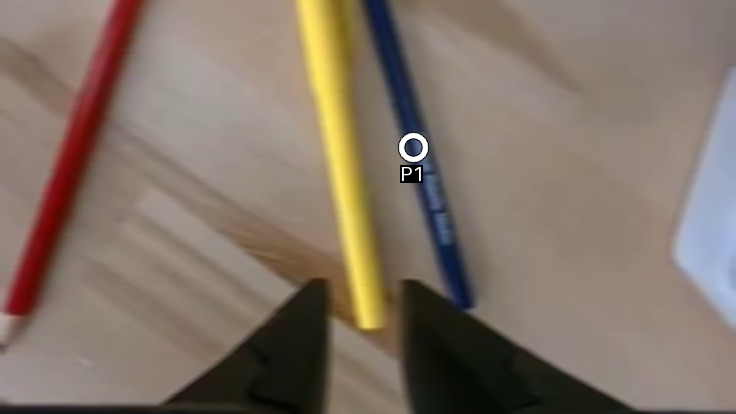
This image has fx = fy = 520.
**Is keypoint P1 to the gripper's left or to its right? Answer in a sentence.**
Pretty sure it's right.

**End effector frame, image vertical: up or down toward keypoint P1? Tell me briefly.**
Needs to go up.

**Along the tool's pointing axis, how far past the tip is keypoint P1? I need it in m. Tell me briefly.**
0.066 metres or so.

